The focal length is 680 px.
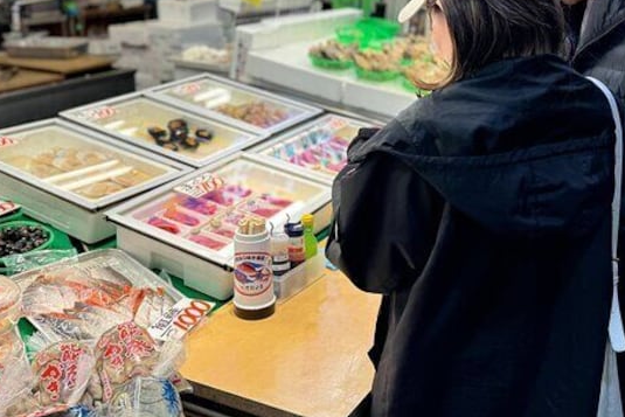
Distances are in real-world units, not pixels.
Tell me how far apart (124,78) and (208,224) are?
7.79 ft

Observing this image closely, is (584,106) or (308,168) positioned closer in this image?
(584,106)

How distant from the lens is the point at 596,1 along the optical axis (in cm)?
192

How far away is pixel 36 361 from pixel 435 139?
999mm

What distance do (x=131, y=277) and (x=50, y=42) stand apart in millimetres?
2844

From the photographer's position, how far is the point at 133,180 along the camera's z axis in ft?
8.93

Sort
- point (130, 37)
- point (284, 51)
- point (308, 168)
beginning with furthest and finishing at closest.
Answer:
point (130, 37) > point (284, 51) > point (308, 168)

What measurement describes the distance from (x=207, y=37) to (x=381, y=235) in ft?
12.9

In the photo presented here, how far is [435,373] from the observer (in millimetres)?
1542

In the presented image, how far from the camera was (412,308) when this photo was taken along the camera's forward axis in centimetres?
148

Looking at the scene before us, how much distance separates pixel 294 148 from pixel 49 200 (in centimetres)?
117

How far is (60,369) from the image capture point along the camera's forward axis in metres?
1.51

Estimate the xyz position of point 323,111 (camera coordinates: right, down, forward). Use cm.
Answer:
(6, -53, 372)

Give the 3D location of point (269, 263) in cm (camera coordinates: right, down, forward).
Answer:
(-13, 16, 208)

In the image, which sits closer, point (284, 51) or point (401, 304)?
point (401, 304)

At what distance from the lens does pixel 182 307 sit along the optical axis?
2.09 meters

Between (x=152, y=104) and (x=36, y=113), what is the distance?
728 mm

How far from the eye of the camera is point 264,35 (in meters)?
3.96

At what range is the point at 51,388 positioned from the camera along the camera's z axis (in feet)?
4.85

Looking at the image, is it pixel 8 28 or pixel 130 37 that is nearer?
pixel 130 37

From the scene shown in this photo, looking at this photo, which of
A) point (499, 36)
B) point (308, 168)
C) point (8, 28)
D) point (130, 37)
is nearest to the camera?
point (499, 36)

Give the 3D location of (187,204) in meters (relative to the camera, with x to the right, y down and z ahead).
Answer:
(-0.48, -0.01, 2.60)

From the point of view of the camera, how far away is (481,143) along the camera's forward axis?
4.25ft
